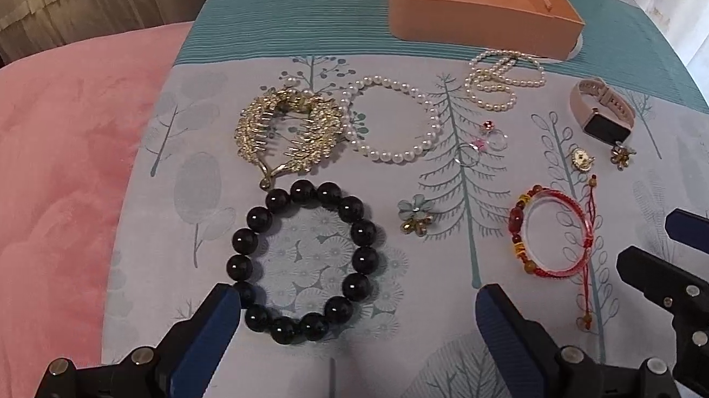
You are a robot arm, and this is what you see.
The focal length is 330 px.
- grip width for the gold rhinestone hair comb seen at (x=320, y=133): 71 millimeters
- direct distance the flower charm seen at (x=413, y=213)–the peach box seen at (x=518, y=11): 190 millimeters
